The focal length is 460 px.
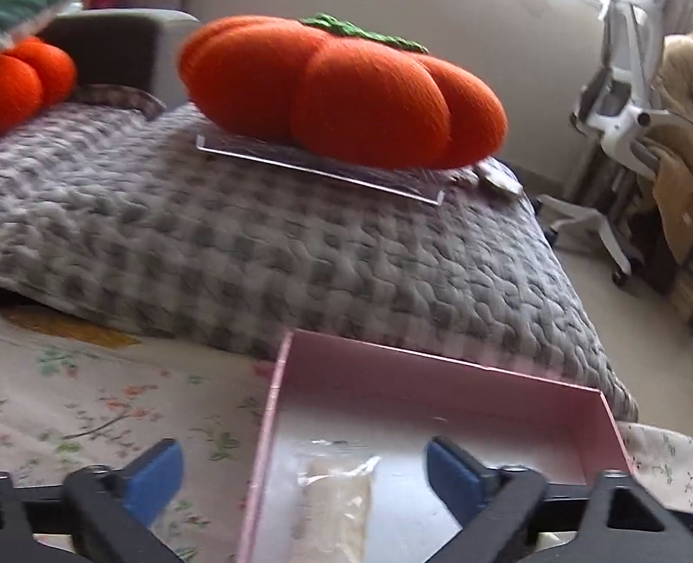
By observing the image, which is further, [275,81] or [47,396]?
[275,81]

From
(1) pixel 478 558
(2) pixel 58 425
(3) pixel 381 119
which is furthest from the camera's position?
(3) pixel 381 119

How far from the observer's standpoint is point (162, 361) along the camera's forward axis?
0.975ft

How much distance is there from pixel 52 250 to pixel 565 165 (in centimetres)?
244.8

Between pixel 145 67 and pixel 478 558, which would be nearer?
pixel 478 558

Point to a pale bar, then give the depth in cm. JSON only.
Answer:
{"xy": [336, 504], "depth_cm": 21.4}

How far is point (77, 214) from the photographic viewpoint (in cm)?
31.2

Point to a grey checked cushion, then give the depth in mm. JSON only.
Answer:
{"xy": [244, 242], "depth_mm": 330}

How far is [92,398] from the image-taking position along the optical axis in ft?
0.84

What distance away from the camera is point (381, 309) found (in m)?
0.33

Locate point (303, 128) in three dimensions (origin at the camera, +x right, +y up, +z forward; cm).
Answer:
(-3.5, 13.2, 38.1)

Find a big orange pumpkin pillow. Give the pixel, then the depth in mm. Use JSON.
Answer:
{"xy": [343, 87], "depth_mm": 358}

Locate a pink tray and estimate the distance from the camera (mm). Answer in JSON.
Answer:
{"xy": [435, 380], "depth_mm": 317}

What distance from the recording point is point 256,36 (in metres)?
0.38

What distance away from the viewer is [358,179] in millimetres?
426

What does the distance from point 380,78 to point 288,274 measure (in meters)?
0.18

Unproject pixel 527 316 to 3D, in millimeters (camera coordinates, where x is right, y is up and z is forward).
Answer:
(148, -26, 354)

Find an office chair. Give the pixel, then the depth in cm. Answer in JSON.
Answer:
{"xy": [632, 112], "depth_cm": 127.2}

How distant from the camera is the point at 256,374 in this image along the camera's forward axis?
1.034 feet

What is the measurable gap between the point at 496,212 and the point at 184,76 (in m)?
0.38

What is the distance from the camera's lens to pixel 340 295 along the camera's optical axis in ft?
1.08

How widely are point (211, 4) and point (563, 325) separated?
6.658 feet
